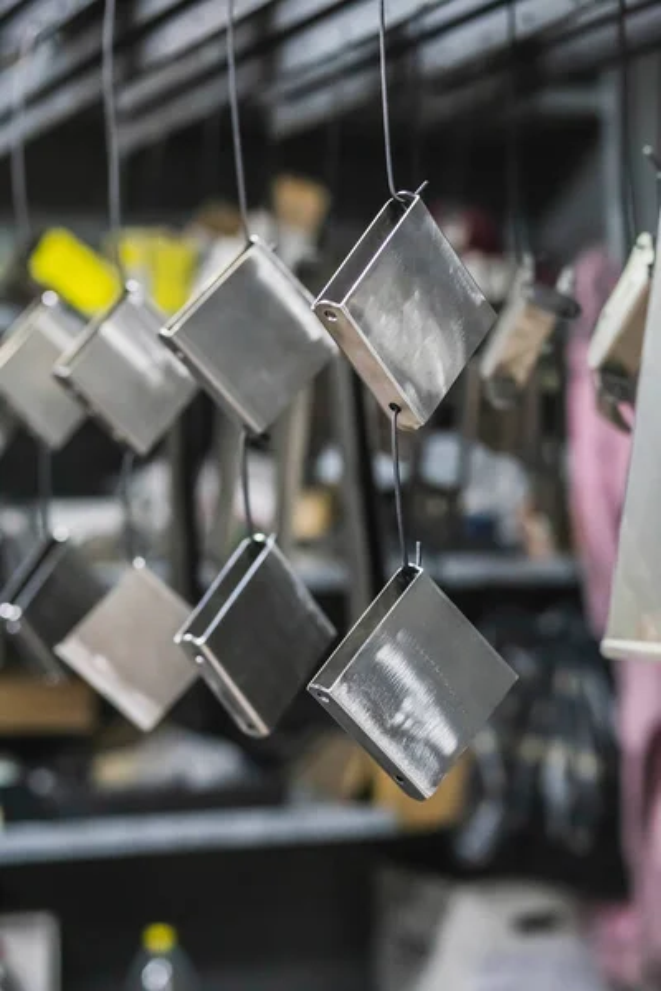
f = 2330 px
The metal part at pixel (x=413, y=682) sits 869 mm from the camera.
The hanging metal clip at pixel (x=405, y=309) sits 851 mm from the camera.
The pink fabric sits 1710 mm from the camera.
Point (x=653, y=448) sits 854 mm from the camera.
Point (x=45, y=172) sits 2031 mm from the camera.
